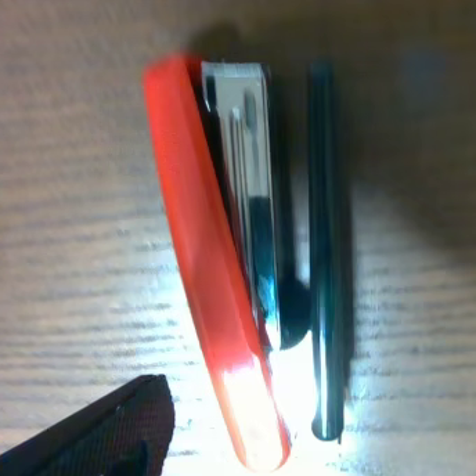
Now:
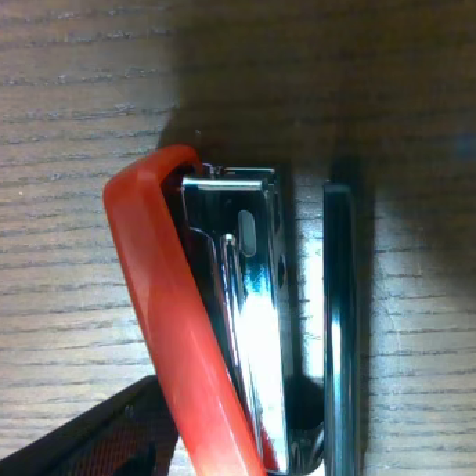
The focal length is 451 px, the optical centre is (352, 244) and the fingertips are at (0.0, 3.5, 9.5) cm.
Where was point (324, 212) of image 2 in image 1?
[307, 90]
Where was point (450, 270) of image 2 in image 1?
[416, 170]
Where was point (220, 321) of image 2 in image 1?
[227, 187]
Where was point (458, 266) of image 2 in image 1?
[422, 166]
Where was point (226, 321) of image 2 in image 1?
[231, 187]
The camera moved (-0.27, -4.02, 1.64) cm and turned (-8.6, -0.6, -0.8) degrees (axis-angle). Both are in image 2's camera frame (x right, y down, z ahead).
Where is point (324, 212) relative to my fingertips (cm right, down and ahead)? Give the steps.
Match in image 1: (307, 90)
Lens distortion: small
Corrected for the turn = (307, 90) rotated by (8.6, 0.6, 0.8) degrees = (312, 9)
Shift in y = 9 - 212 = -203 px
Pixels from centre = 9 - 244 = -235 px
Depth = (focal length · move down - pixels from centre · move ahead) / shift = (451 · (-4.02) - (-235) · 1.64) / (-203) = (-1813.02 - (-385.4)) / (-203) = -1427.62 / (-203) = 7.0 cm
Right of the camera = (x - centre x) · depth / focal length = (324 - 352) · 7.0 / 451 = -0.4 cm
Down from the camera = (y - centre y) · depth / focal length = (212 - 244) · 7.0 / 451 = -0.5 cm
Offset = (right, down, depth) - fingertips = (-0.4, -0.5, 7.0) - (0.0, 3.5, 9.5) = (-0.4, -4.0, -2.5) cm
Would closing now pinch that exact spot? no
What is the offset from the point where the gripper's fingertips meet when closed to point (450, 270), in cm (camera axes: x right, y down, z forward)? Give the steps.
Match in image 1: (416, 170)
Lens distortion: small
Corrected for the turn = (416, 170) rotated by (8.6, 0.6, 0.8) degrees = (425, 99)
Shift in y = 99 - 270 = -171 px
Pixels from centre = 99 - 244 = -145 px
Depth = (focal length · move down - pixels from centre · move ahead) / shift = (451 · (-4.02) - (-145) · 1.64) / (-171) = (-1813.02 - (-237.8)) / (-171) = -1575.22 / (-171) = 9.2 cm
Right of the camera = (x - centre x) · depth / focal length = (450 - 352) · 9.2 / 451 = 2.0 cm
Down from the camera = (y - centre y) · depth / focal length = (270 - 244) · 9.2 / 451 = 0.5 cm
Offset = (right, down, depth) - fingertips = (2.0, 0.5, 9.2) - (0.0, 3.5, 9.5) = (2.0, -3.0, -0.3) cm
Would closing now pinch that exact spot? no
